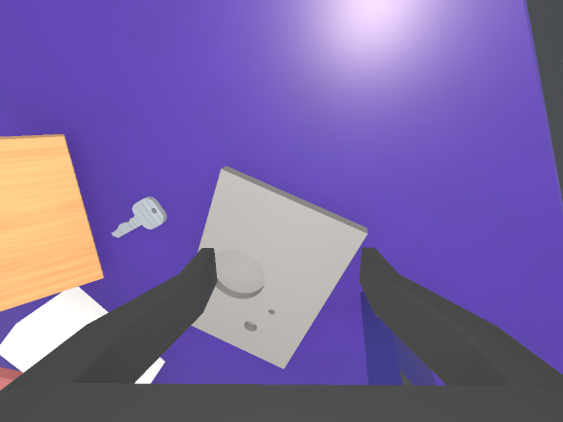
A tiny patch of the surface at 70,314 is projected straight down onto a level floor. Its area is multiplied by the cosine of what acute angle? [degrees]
90°
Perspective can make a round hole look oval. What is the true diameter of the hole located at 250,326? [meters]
0.010 m
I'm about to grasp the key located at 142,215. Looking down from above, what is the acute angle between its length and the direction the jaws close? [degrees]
29°
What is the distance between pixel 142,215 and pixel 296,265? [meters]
0.109 m
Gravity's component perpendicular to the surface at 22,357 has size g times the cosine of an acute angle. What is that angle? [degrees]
0°
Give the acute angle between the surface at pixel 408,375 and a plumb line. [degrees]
0°
